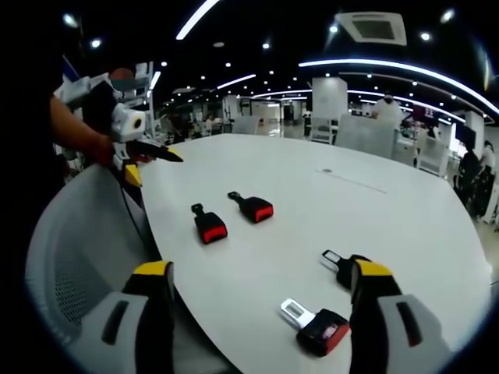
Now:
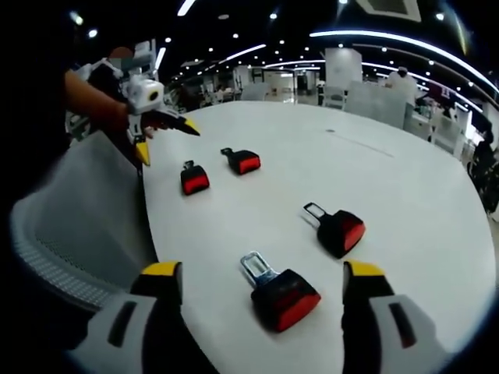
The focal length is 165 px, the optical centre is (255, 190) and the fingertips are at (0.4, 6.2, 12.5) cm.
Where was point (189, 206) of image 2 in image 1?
[210, 257]
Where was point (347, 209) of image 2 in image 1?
[358, 253]
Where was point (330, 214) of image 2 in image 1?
[345, 259]
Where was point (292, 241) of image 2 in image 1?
[317, 285]
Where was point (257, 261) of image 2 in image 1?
[294, 306]
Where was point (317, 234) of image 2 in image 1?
[337, 277]
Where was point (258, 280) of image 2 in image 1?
[299, 323]
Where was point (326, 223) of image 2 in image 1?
[342, 266]
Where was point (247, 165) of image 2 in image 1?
[262, 214]
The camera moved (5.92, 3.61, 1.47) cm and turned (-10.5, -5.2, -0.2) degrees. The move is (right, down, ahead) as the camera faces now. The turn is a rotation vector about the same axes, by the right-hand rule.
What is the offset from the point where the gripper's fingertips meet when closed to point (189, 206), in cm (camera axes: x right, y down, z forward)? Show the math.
Same point in image 1: (210, 257)
Lens distortion: small
Corrected for the turn = (210, 257) rotated by (10.5, 5.2, 0.2) degrees = (228, 223)
Disparity in x = 228 - 189 = 39 px
Pixels from centre = 228 - 255 = -27 px
Depth = (focal length × move right - pixels from centre × move ahead) / disparity = (165 × 5.92 - (-27) × 1.47) / 39 = (976.8 - (-39.69)) / 39 = 1016.49 / 39 = 26.1 cm
Right of the camera ≈ -11.3 cm
Down from the camera ≈ 2.7 cm
From the fingertips = (right, down, depth) - fingertips = (-11.3, 2.7, 26.1) - (0.4, 6.2, 12.5) = (-11.7, -3.5, 13.6) cm
Between the fingers? no
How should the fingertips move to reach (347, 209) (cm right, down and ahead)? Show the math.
Same point in image 1: (358, 253)
Lens distortion: too large to triangulate
Depth ≈ 22.1 cm
Right of the camera ≈ 13.9 cm
Down from the camera ≈ 2.8 cm
From the fingertips = (right, down, depth) - fingertips = (13.9, 2.8, 22.1) - (0.4, 6.2, 12.5) = (13.5, -3.4, 9.6) cm
Between the fingers? no
